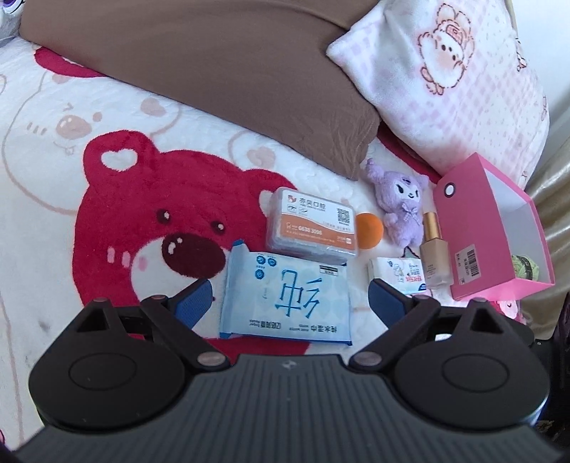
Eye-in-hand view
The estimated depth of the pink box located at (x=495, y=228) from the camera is 0.273 m.
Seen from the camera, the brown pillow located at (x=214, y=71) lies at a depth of 0.249 m.
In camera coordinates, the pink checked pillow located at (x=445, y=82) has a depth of 0.272 m.
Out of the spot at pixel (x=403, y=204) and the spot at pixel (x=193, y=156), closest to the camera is the spot at pixel (x=193, y=156).
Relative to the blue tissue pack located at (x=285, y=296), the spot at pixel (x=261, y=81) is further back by 0.046 m.
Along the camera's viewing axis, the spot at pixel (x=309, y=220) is 0.246 m out.
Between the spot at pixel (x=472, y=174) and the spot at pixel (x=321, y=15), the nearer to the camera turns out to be the spot at pixel (x=321, y=15).
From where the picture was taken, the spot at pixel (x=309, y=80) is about 0.268 m away.
